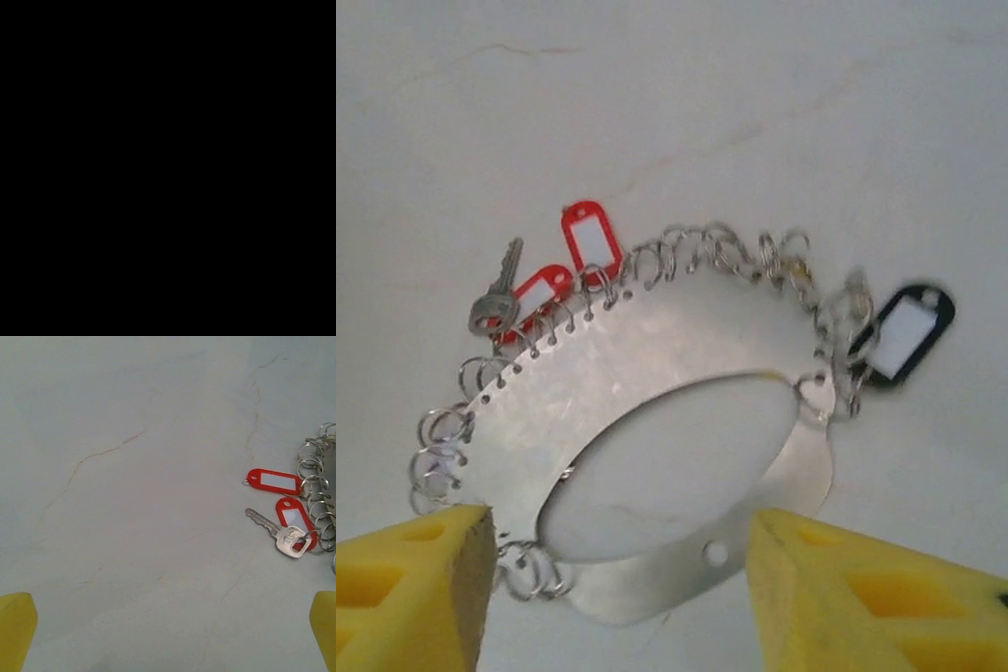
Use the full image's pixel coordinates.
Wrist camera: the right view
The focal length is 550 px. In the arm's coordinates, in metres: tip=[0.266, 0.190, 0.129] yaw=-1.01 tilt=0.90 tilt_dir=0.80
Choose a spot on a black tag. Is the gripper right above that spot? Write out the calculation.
Black tag: at (904, 334)
Where the gripper would land: (711, 551)
Gap right in the picture ≈ 0.076 m
Gap up in the picture ≈ 0.076 m
Picture right, in the arm's axes = (cos(yaw), sin(yaw)) = (cos(-1.01), sin(-1.01)) = (0.532, -0.847)
Picture up, in the arm's axes = (-sin(yaw), cos(yaw)) = (0.847, 0.532)
Move = gap right × picture right + gap up × picture up = 0.076 × (0.532, -0.847) + 0.076 × (0.847, 0.532) = (0.105, -0.024) m
Goal = tip + move = (0.266, 0.190) + (0.105, -0.024) = (0.371, 0.166) m
Distance to move = √(0.105² + (-0.024)²) = 0.108 m
Lined up (within 0.02 m)? 0.108 ≥ 0.02, so no
